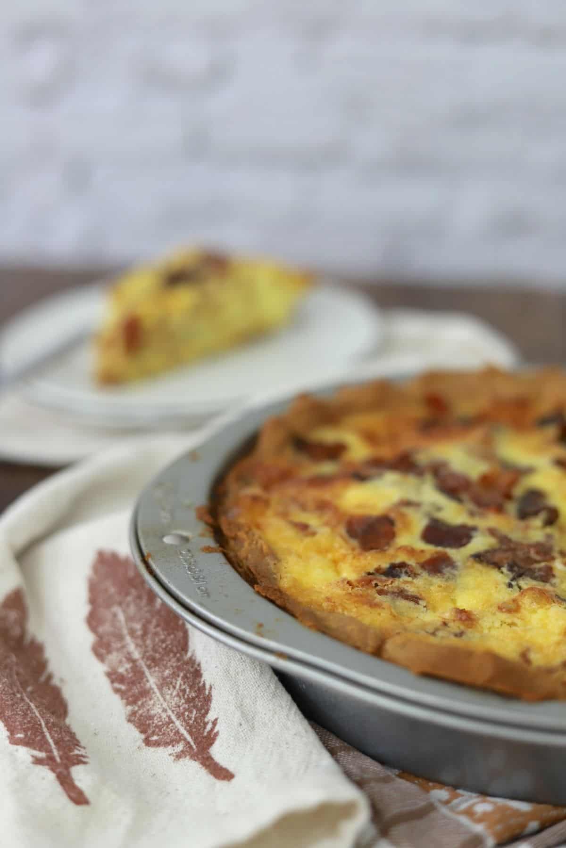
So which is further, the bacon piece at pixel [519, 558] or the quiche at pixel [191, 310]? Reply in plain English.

The quiche, by depth.

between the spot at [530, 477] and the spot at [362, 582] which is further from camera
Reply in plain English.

My answer is the spot at [530, 477].

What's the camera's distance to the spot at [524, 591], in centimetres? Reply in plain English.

Close to 41.7 cm.

